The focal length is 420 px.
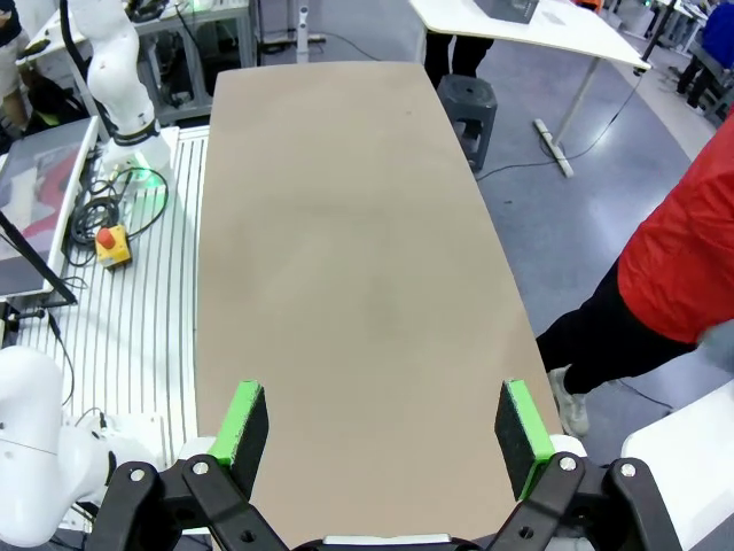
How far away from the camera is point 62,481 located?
361 millimetres

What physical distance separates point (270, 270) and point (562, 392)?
134.9cm

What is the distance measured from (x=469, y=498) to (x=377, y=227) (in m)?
0.522

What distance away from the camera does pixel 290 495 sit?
0.562 m

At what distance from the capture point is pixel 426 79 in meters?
1.088

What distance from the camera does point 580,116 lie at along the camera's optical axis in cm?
262.1

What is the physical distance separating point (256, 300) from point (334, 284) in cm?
14.2

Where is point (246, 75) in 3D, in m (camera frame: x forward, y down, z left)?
(1.029, -0.593, 0.346)

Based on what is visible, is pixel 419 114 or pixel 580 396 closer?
pixel 419 114

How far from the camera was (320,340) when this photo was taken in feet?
2.259

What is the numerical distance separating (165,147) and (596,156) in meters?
2.560

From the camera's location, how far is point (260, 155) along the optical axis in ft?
2.880

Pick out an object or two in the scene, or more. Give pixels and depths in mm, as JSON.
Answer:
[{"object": "emergency-stop button", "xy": [110, 240], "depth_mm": 801}, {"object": "stool", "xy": [466, 103], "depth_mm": 1823}]

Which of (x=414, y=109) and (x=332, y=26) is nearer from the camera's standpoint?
(x=414, y=109)

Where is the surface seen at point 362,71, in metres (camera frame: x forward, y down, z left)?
(1.076, -0.610, 0.018)

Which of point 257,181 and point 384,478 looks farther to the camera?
point 257,181

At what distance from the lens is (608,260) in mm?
1982

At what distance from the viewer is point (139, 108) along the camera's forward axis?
0.824m
